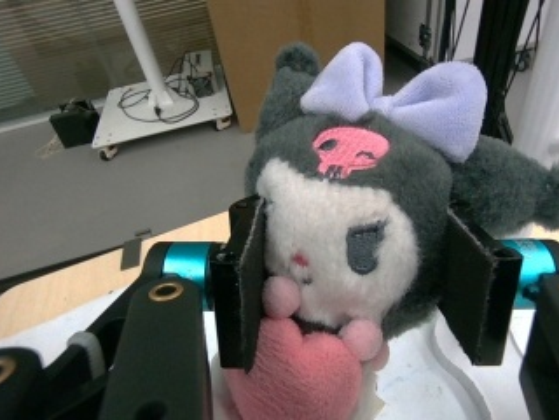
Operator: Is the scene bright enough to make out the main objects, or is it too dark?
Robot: Bright enough
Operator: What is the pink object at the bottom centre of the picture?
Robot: A plush heart
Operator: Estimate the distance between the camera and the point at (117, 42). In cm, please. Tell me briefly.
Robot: It's roughly 216 centimeters from the lens.
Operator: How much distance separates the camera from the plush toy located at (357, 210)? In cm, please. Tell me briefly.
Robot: 7 centimeters from the camera.
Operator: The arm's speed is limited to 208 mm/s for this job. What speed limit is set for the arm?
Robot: 208 mm/s
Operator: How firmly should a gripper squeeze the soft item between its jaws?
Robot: Gently, to avoid crushing it
